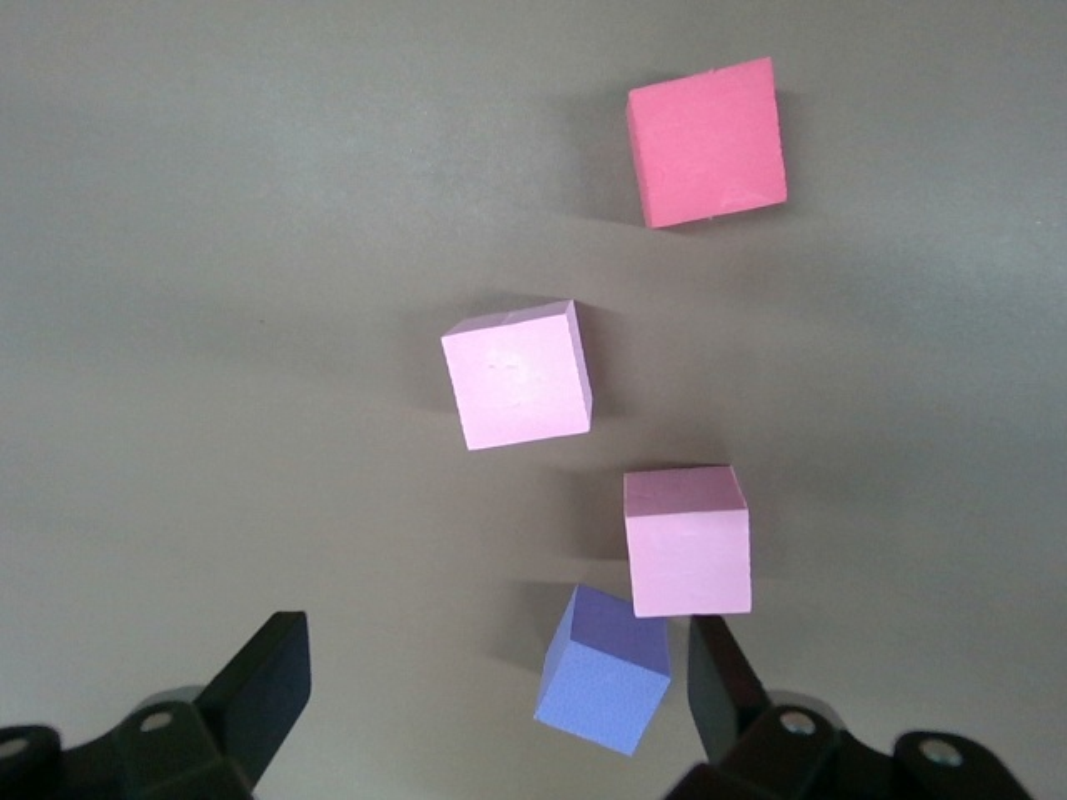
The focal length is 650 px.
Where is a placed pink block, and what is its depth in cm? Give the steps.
Position in the image: (687, 515)
Endpoints: (629, 544), (747, 538)
Apparent size = sqrt((747 - 629)^2 + (544 - 538)^2) = 118 px
True size ≈ 6.0 cm
Distance from the camera = focal length * true size / apparent size = 650 * 6.0 / 118 = 33.1 cm
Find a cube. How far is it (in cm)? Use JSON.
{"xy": [606, 679], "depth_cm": 36.1}
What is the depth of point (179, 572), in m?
0.446
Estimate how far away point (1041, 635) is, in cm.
38.8
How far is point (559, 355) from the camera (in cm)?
31.2
